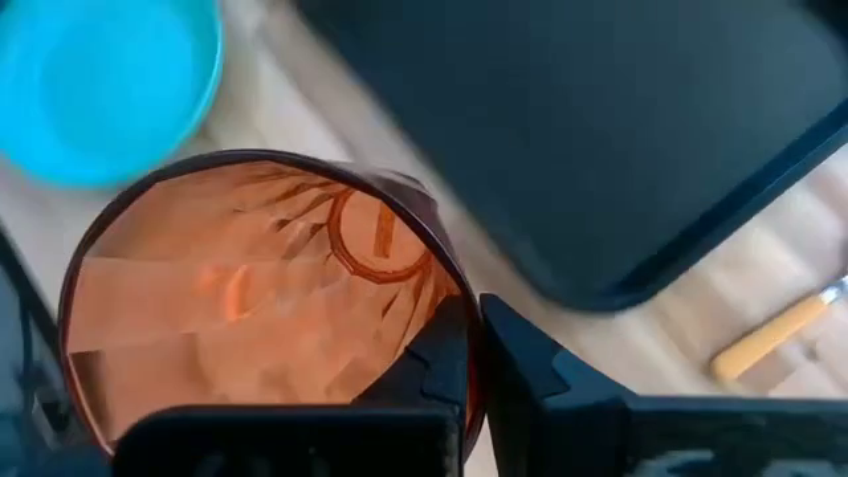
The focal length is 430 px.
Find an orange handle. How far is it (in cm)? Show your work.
Location: (746, 351)
Edges: (716, 374), (819, 297)
Span in the image = sqrt((819 - 716)**2 + (374 - 297)**2) = 129 px
Physical span ~ 9.8 cm
Distance = focal length * physical span / span in the image = 430 * 9.8 / 129 = 32.7 cm
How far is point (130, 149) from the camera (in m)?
0.424
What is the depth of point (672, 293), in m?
0.343
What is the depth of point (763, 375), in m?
0.326
